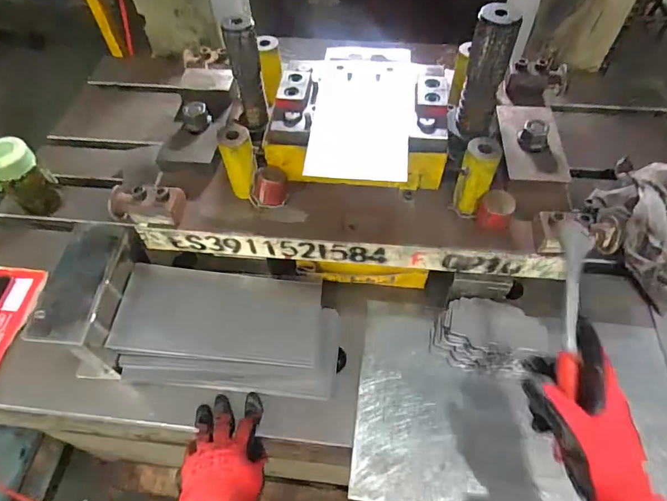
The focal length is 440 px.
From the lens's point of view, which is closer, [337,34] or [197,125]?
[197,125]

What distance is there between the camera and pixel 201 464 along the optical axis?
46.5 centimetres

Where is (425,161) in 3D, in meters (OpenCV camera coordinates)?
(0.118, -0.115, 0.565)

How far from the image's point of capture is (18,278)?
67.4 centimetres

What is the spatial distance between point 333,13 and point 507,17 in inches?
87.30

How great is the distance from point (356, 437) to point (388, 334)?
14.6 centimetres

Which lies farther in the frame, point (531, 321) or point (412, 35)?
point (412, 35)

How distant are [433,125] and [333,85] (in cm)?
15.1

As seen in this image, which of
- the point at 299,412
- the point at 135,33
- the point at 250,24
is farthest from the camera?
the point at 135,33

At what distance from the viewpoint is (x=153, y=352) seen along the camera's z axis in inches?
23.15

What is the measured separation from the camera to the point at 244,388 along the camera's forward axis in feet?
1.925

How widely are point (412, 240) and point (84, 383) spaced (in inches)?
19.29

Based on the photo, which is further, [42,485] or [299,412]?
[42,485]

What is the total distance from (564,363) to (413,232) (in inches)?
9.71

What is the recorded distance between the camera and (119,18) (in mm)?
1166

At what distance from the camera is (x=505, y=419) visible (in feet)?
1.791

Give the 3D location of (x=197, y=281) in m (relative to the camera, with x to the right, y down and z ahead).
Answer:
(-0.197, 0.045, 0.633)

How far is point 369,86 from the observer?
23.44 inches

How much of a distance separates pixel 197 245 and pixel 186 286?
6.8 cm

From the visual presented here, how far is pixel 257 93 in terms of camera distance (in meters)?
0.587

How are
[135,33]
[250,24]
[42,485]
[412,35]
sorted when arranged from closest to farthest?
[250,24] < [135,33] < [42,485] < [412,35]

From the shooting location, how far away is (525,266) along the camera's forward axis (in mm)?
560

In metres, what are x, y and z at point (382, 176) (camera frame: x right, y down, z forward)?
(0.057, -0.087, 0.512)
